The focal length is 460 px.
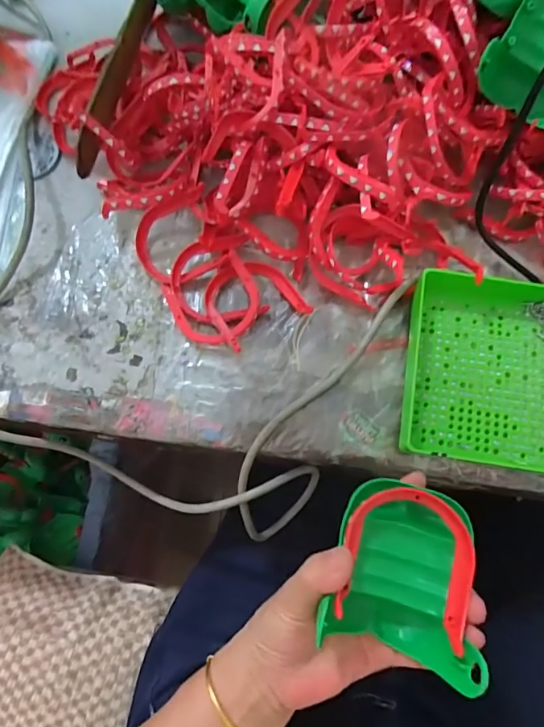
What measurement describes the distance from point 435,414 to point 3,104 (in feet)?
1.607

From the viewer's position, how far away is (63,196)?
0.432 meters

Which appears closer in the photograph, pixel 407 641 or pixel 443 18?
pixel 407 641

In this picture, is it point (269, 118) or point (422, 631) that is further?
point (269, 118)

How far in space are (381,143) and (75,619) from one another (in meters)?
0.534

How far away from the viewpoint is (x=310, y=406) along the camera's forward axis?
37.6 centimetres

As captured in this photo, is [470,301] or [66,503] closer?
[470,301]

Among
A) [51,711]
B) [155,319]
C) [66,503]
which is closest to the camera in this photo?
[155,319]

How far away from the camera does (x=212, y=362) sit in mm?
387

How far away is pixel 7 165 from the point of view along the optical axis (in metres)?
0.427

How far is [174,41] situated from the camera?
461 millimetres

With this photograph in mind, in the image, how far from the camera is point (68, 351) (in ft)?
1.280

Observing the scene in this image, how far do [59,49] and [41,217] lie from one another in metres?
0.200

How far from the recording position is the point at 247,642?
0.297 metres

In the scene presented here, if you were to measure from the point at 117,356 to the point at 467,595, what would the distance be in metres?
0.308

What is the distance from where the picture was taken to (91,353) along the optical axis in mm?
390

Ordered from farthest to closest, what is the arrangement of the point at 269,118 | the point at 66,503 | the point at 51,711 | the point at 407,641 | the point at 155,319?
the point at 66,503 > the point at 51,711 > the point at 155,319 > the point at 269,118 > the point at 407,641

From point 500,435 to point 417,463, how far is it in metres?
0.067

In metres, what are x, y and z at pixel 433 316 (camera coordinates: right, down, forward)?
(0.136, -0.040, 0.386)

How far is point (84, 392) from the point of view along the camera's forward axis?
1.244ft

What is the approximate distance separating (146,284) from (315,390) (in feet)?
0.582

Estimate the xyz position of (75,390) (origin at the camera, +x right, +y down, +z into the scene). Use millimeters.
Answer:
(-164, 22, 380)

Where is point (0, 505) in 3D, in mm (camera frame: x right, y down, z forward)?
(-484, 253, 813)
